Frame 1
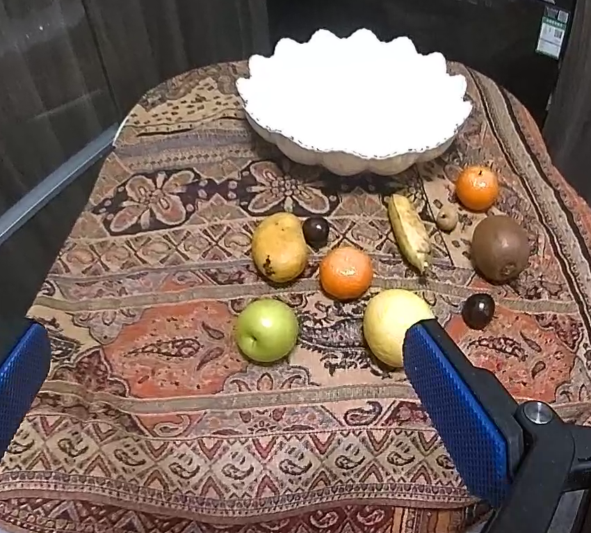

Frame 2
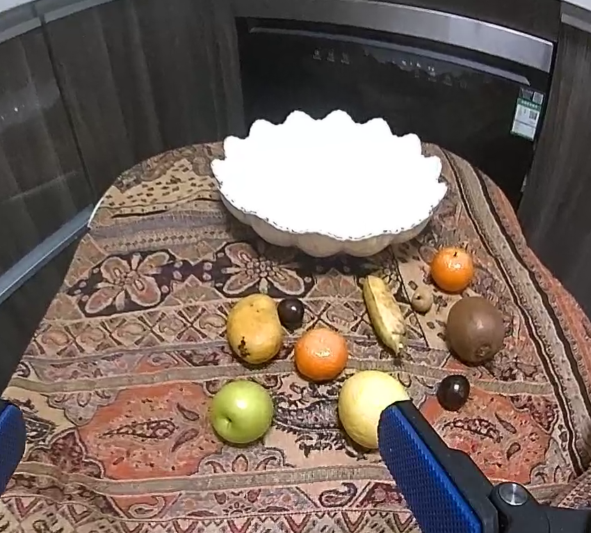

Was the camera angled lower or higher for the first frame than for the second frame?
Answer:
lower
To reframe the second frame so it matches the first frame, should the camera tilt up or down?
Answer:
down
